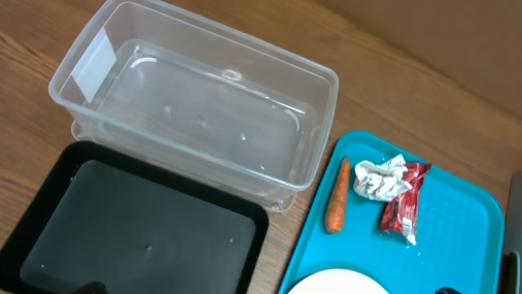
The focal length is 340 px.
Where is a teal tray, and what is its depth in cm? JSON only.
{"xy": [452, 259], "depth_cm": 51.5}
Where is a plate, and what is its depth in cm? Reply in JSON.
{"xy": [340, 293], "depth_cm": 45.3}
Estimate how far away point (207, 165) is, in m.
0.420
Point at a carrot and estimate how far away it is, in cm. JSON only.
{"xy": [336, 210], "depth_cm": 47.3}
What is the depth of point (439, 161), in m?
0.575
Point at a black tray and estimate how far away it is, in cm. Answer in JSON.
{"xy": [125, 226], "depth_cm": 42.5}
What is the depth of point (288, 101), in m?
0.530
